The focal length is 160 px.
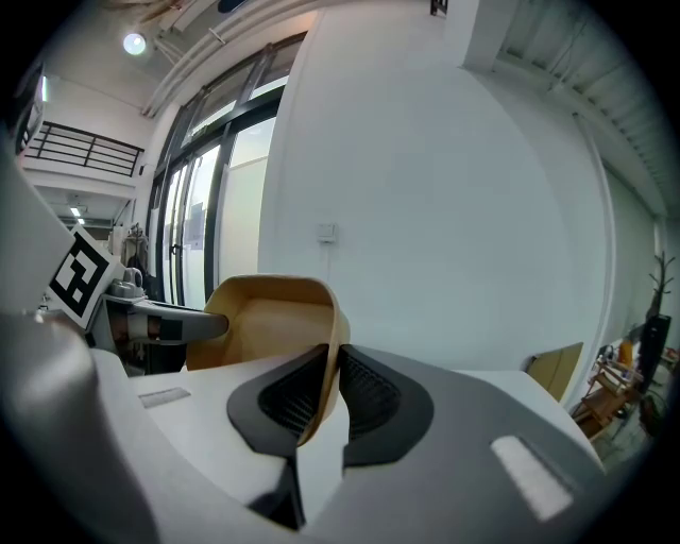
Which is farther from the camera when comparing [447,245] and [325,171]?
[325,171]

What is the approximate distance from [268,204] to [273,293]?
2.364 ft

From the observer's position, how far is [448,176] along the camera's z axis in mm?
524

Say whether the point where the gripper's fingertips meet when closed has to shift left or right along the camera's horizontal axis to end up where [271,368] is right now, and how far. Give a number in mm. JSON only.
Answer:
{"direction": "left", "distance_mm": 28}

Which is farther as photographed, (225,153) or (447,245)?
(225,153)

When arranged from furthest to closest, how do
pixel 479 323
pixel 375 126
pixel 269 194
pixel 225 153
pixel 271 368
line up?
pixel 225 153
pixel 269 194
pixel 375 126
pixel 479 323
pixel 271 368

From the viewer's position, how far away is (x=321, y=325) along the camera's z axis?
0.450 feet

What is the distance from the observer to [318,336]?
136 millimetres

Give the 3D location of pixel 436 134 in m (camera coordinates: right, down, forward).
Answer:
(0.422, -0.588, 0.515)

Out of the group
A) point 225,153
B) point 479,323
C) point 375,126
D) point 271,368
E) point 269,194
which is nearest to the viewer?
point 271,368

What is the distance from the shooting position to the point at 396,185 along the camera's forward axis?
58.4 cm

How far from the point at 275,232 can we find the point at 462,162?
2.942 feet

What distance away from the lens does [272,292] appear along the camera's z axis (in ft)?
0.527

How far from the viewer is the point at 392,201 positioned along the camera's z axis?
1.951 ft

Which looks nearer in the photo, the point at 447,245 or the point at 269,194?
the point at 447,245

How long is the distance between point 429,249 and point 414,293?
0.182m

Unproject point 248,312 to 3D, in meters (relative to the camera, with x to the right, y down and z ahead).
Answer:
(-0.104, 0.050, 0.166)

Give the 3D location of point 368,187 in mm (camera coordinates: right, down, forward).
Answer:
(119, -336, 615)

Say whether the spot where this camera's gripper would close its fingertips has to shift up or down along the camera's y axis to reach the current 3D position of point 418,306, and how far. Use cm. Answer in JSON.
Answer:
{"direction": "down", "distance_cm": 9.5}

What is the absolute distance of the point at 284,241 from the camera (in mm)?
730

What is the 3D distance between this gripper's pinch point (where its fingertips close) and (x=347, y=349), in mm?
17

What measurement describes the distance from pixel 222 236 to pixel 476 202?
182.3 cm

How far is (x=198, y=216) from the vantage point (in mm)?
1366

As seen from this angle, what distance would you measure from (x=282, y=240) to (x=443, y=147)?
83.9 cm

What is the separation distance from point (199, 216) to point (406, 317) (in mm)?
2070

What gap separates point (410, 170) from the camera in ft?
1.850

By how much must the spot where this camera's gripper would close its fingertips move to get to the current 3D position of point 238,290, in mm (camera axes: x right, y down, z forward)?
(-108, -28, 59)
